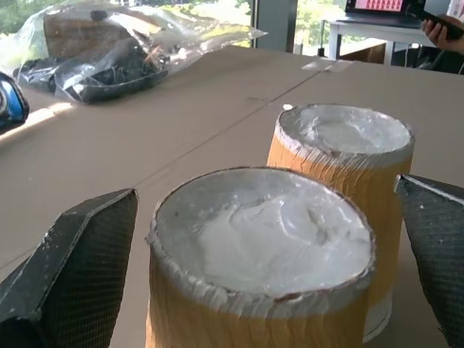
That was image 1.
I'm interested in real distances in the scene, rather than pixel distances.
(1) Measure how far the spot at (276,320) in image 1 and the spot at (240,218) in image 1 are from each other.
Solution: 2.7cm
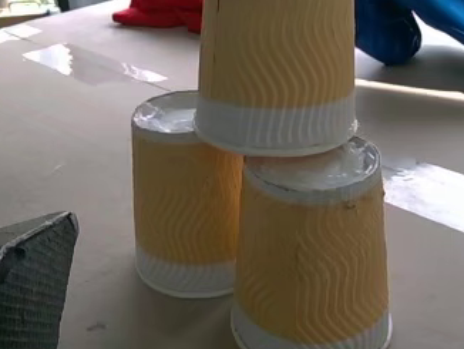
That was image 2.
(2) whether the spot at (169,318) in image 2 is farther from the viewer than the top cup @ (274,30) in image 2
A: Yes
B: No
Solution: A: Yes
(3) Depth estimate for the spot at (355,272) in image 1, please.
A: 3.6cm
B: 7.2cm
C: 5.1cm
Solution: B: 7.2cm
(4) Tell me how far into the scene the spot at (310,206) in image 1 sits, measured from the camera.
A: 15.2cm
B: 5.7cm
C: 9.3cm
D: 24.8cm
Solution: C: 9.3cm
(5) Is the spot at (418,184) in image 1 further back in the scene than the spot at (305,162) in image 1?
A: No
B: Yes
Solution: A: No
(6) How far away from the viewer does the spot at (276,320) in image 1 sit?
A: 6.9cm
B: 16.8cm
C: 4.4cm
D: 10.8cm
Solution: A: 6.9cm
